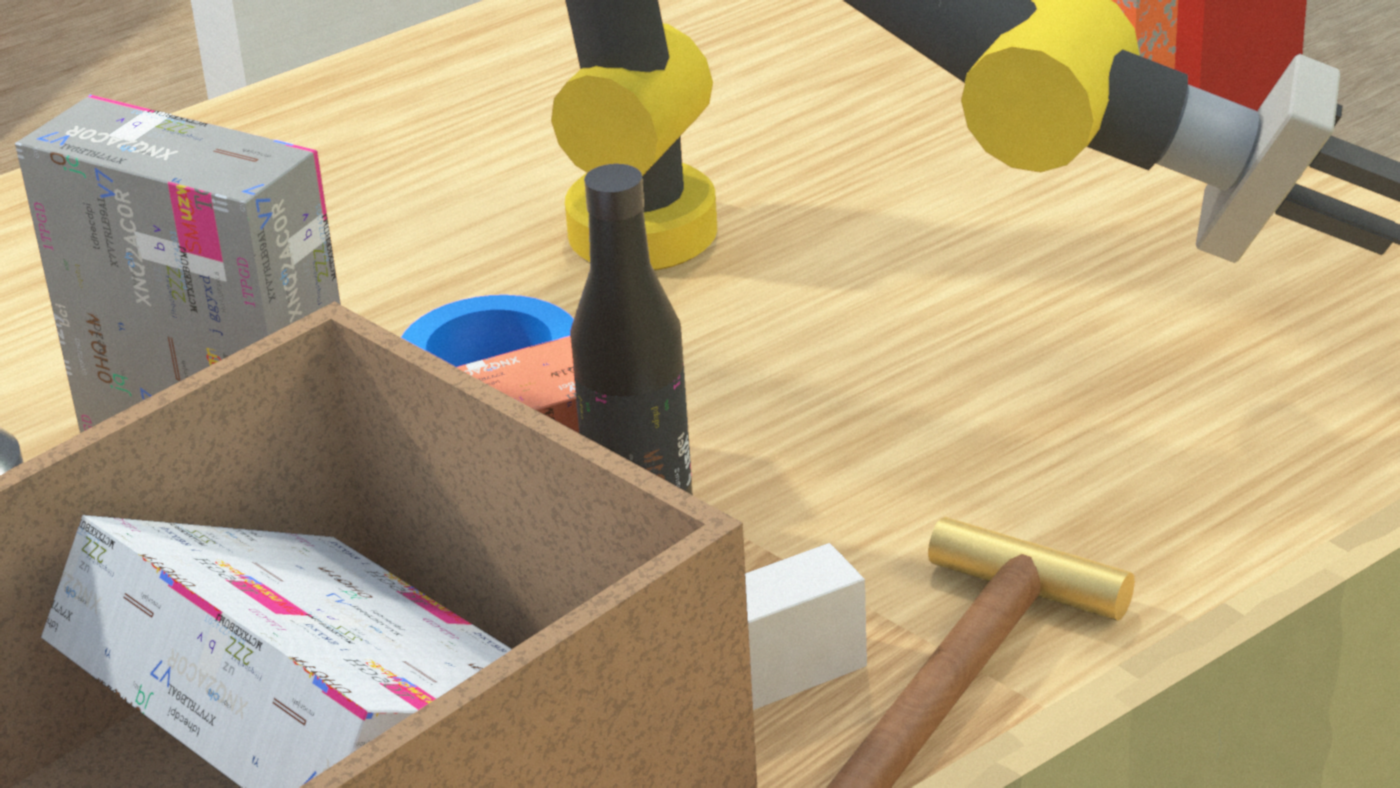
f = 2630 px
### Estimate depth: the hammer at pixel x=978, y=634. Report lengths in m.
1.36m.

### Estimate depth: the bottle at pixel x=628, y=337. Report lengths in m.
1.38m.

### Estimate depth: the point at x=155, y=761. Report lengths in m.
1.34m.

### Estimate depth: the point at x=474, y=755. Report lengths in m.
1.13m.

### Estimate depth: the point at x=9, y=733. Report lengths in m.
1.32m.

### Estimate depth: the box at pixel x=256, y=641. Report lengths in m.
1.19m.

### Figure out the depth difference between the point at x=298, y=81 and the closer point at x=1295, y=79
Report lengths in m.
0.55m.

